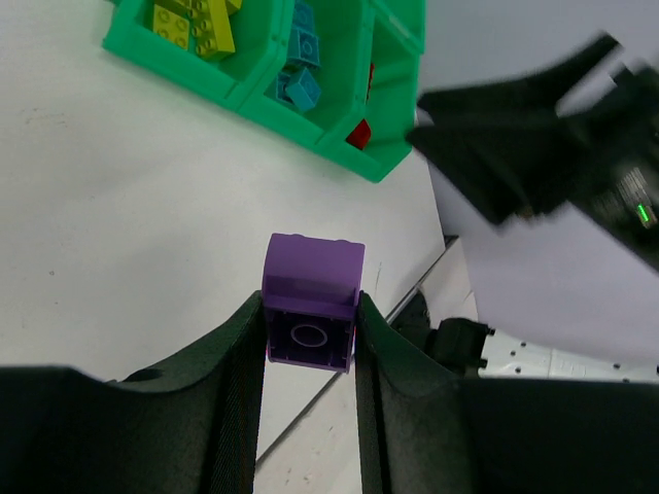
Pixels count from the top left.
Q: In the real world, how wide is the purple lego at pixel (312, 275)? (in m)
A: 0.030 m.
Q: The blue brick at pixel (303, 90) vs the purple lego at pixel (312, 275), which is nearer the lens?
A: The purple lego.
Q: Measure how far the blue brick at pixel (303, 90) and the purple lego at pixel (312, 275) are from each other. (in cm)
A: 34.0 cm.
